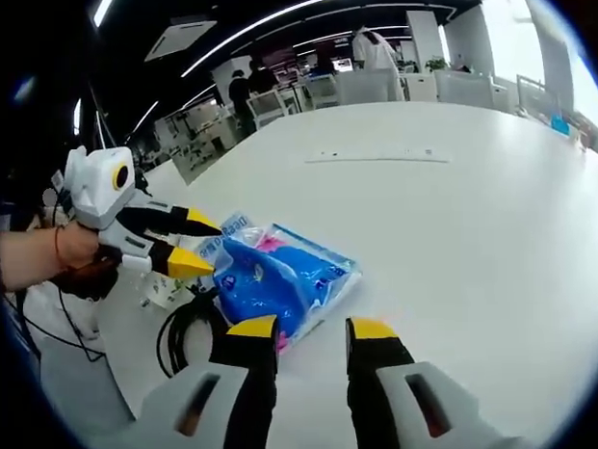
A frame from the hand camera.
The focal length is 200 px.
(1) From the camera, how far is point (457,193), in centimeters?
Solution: Estimated at 22.3 cm.
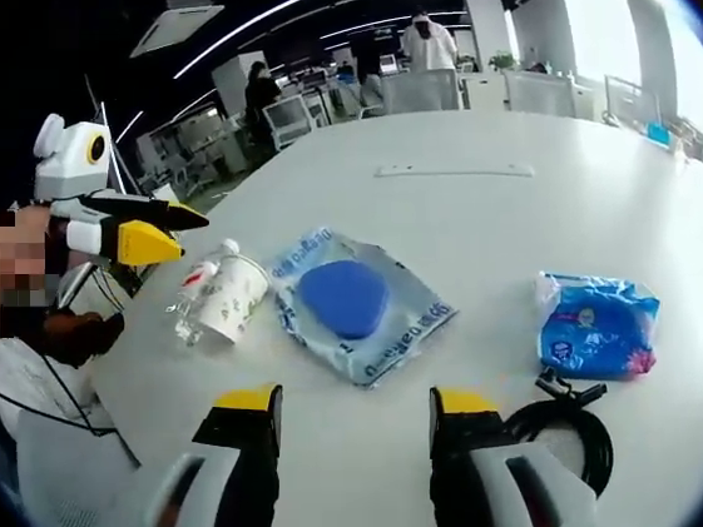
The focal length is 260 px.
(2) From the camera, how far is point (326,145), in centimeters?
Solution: Estimated at 75.8 cm.
